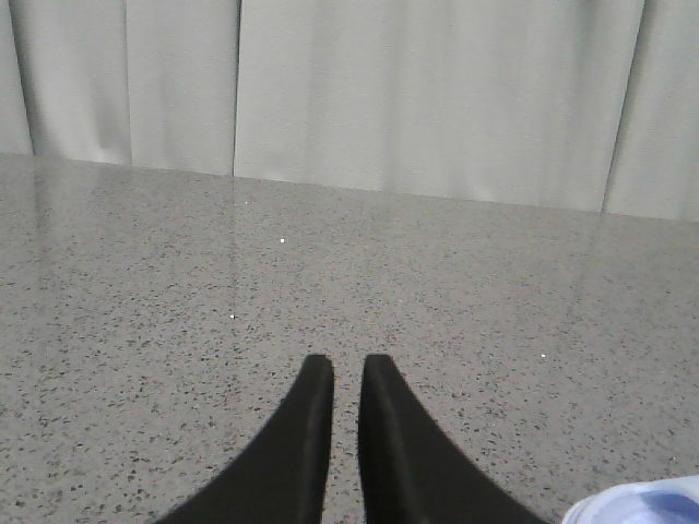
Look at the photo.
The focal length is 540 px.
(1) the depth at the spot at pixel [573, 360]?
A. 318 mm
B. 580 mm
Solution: A
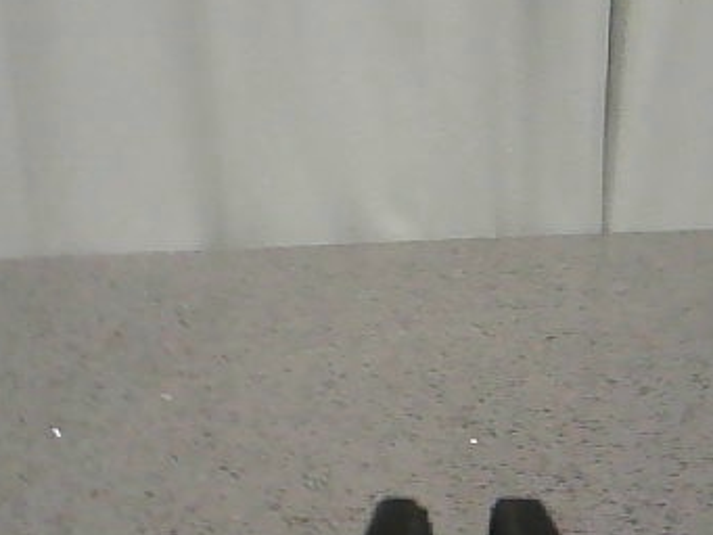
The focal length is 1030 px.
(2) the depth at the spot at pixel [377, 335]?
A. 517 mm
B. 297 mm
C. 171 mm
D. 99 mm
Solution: A
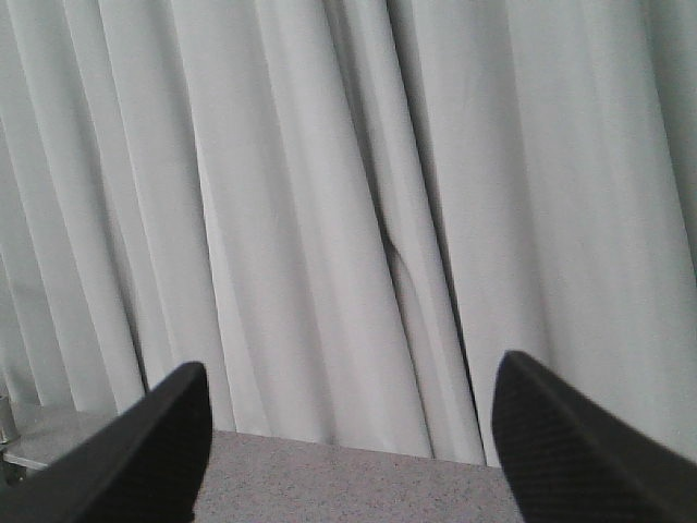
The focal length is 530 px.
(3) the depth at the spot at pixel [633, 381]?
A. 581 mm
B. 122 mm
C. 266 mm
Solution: A
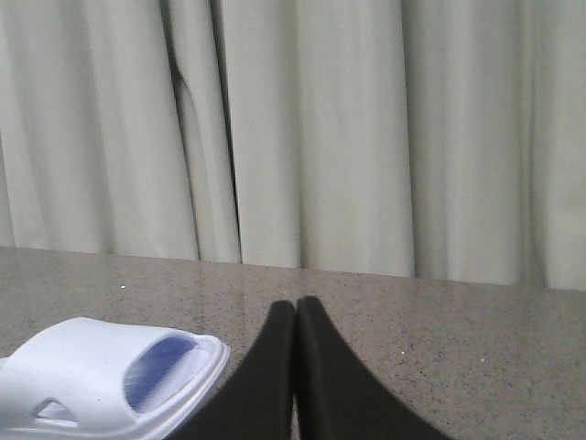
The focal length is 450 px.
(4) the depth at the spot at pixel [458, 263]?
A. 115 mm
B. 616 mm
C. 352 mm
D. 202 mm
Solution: B
